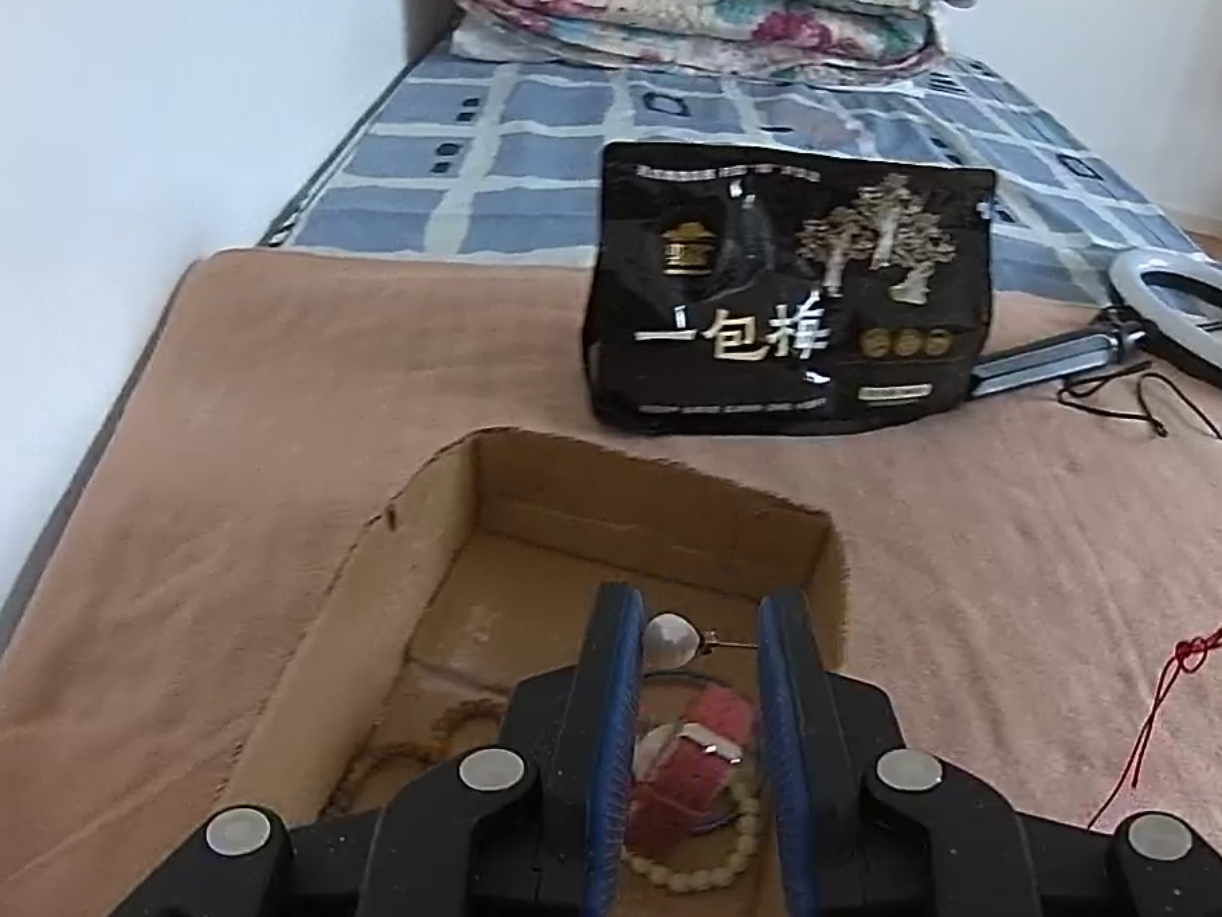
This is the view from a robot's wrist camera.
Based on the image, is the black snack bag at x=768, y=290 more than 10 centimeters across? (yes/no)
Yes.
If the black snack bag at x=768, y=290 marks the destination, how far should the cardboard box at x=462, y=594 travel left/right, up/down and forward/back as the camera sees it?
Right by 14 centimeters / up by 14 centimeters / forward by 10 centimeters.
